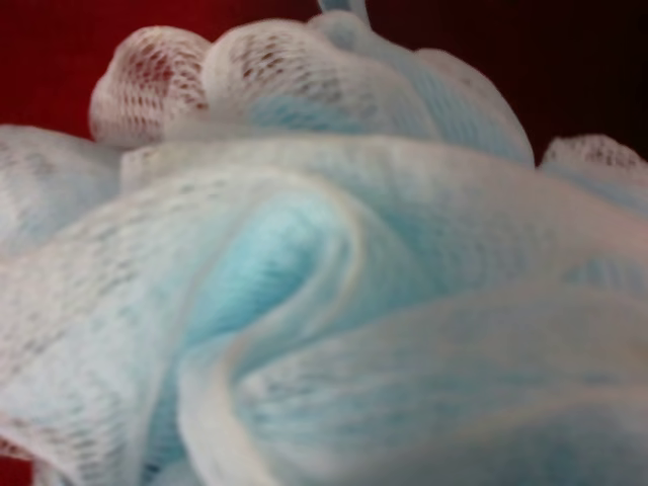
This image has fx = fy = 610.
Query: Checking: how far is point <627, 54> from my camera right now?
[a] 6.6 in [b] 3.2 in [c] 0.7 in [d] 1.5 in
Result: [a] 6.6 in
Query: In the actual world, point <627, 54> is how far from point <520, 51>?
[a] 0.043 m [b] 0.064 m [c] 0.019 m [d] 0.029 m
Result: [d] 0.029 m
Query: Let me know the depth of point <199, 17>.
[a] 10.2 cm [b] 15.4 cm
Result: [b] 15.4 cm
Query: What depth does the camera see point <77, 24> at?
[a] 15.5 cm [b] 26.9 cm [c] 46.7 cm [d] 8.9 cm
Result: [a] 15.5 cm
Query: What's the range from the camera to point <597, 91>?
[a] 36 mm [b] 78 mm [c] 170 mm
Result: [c] 170 mm
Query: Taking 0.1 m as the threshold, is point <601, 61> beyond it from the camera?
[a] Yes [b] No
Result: [a] Yes
